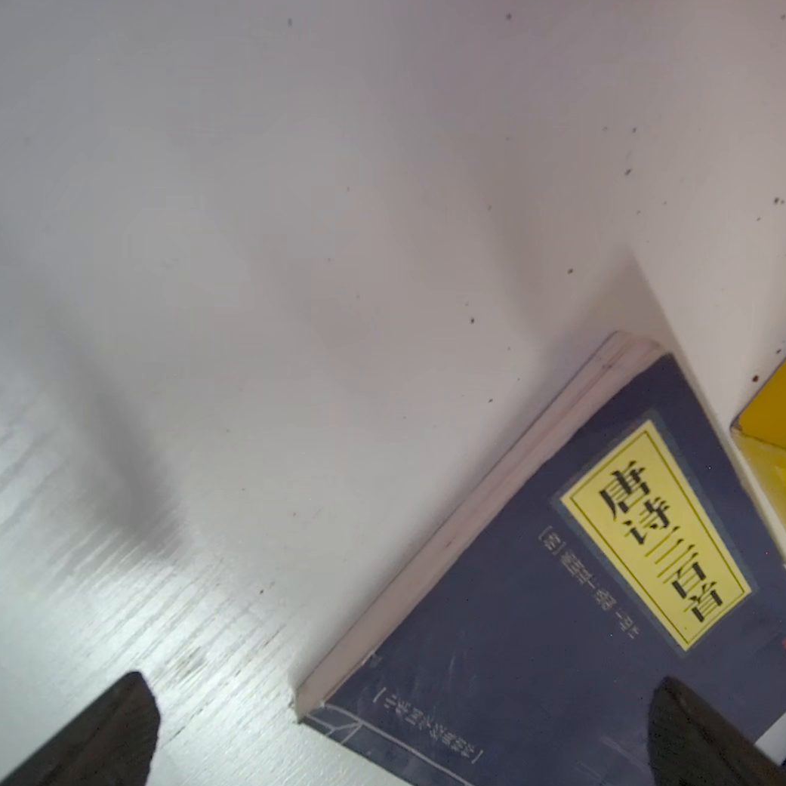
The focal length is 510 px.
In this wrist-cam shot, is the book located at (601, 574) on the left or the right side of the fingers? Right
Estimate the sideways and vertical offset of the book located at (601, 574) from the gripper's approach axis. 62 millimetres right, 26 millimetres down
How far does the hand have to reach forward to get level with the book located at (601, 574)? 56 millimetres
